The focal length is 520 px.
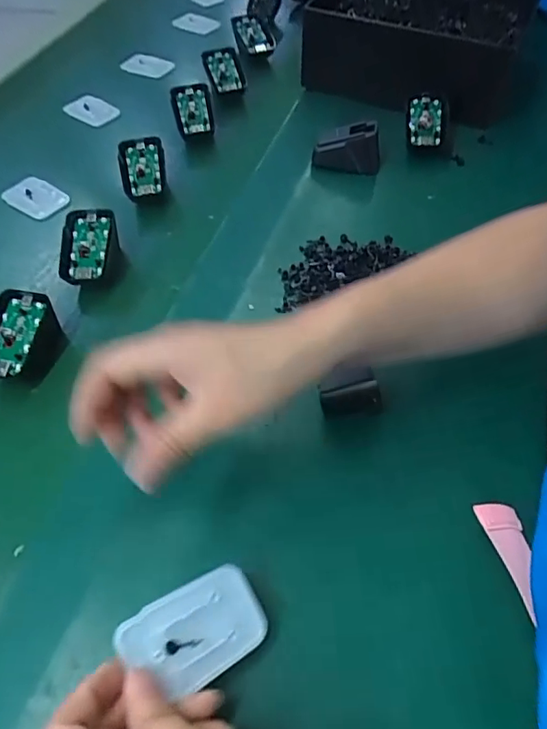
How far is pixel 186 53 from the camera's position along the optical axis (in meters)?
0.795

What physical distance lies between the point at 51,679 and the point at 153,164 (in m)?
0.439

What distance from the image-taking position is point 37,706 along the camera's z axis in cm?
27.3

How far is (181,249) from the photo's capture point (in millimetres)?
516

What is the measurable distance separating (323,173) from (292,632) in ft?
1.368

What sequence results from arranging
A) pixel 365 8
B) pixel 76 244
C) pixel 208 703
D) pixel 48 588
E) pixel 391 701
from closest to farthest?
pixel 208 703 → pixel 391 701 → pixel 48 588 → pixel 76 244 → pixel 365 8

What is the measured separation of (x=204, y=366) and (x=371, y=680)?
197mm

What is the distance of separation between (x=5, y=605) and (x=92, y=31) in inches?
29.20

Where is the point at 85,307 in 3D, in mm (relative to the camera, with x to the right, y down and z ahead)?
(-162, -49, 451)

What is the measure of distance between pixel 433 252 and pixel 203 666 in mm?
262

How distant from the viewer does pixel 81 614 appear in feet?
0.986

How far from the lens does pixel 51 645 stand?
29.2 centimetres

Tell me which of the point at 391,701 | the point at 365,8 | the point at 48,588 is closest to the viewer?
the point at 391,701

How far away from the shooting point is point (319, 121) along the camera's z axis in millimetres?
604

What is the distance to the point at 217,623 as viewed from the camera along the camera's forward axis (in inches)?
10.63

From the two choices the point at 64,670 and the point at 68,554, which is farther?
the point at 68,554

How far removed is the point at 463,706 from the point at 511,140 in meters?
0.538

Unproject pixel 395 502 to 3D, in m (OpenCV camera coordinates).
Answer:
(0.081, 0.091, 0.347)

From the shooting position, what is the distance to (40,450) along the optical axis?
36.5 cm

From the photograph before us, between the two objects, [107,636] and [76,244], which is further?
[76,244]

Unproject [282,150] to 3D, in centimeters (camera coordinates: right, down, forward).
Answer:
(1.0, -24.4, 59.6)

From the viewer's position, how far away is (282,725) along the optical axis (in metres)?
0.275

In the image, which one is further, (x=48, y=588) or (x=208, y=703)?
(x=48, y=588)
